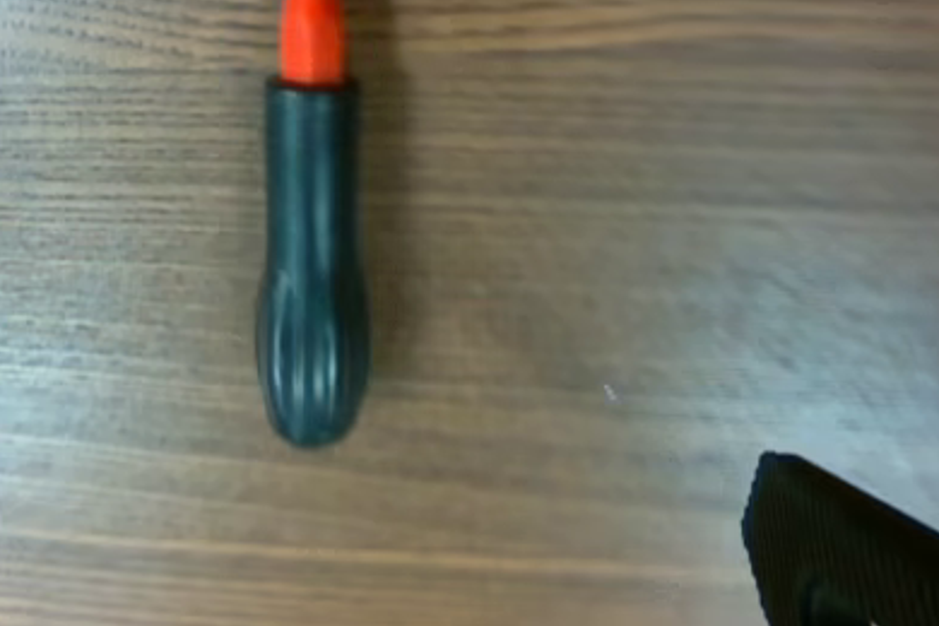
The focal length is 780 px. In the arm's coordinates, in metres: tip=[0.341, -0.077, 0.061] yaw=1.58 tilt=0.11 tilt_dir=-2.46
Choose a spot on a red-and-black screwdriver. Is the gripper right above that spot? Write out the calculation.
Red-and-black screwdriver: pixel (311, 326)
Where the gripper would land: (392, 253)
Offset right in the image ≈ -0.015 m
Offset up in the image ≈ -0.008 m
Image right, in the arm's axes = (cos(yaw), sin(yaw)) = (cos(1.58), sin(1.58)) = (-0.009, 1.000)
Image up, in the arm's axes = (-sin(yaw), cos(yaw)) = (-1.000, -0.009)
Move = offset right · image right + offset up · image up = -0.015 · (-0.009, 1.000) + (-0.008) · (-1.000, -0.009) = (0.008, -0.015) m
New position = tip + move = (0.341, -0.077) + (0.008, -0.015) = (0.349, -0.092) m
Length of the move = √(0.008² + (-0.015)²) = 0.017 m
Lined up (within 0.02 m)? 0.017 < 0.02, so yes
